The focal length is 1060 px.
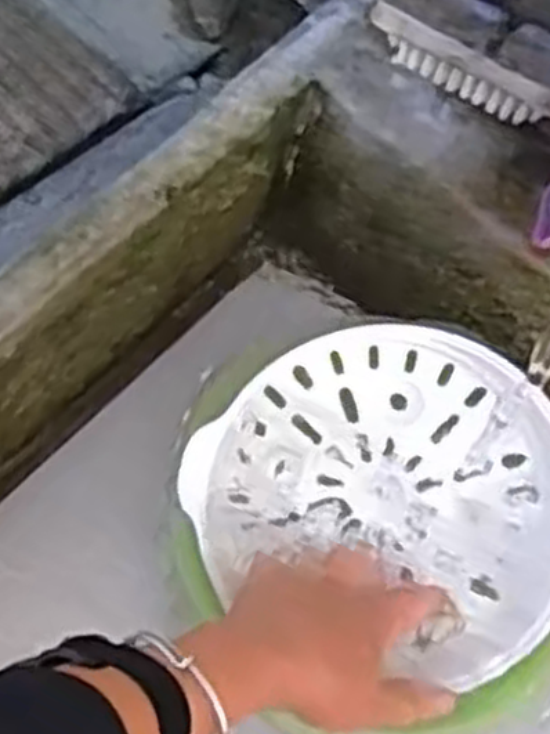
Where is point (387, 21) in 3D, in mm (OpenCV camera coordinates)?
(60, -188, 585)

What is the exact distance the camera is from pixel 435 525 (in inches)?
25.03

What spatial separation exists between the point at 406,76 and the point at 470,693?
343 millimetres

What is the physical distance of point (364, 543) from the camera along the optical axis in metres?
0.616

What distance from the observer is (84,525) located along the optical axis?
0.680 m

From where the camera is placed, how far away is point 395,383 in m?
0.642

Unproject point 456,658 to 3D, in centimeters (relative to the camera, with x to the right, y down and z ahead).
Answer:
(9.7, 16.0, 60.2)

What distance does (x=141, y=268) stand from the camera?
60.8 cm

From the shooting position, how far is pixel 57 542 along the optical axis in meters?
0.673

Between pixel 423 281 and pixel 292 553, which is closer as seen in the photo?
pixel 292 553

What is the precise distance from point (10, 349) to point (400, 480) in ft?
0.797

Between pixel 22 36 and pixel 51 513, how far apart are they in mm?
329

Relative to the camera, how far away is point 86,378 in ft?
2.159

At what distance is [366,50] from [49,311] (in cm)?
23.7

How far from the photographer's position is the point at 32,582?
667mm

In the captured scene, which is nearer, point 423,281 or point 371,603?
point 371,603

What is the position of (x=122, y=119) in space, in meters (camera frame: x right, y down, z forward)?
(-0.104, -0.169, 0.711)

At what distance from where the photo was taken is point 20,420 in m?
0.622

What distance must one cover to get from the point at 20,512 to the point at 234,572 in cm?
15.9

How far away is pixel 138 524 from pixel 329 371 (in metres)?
0.167
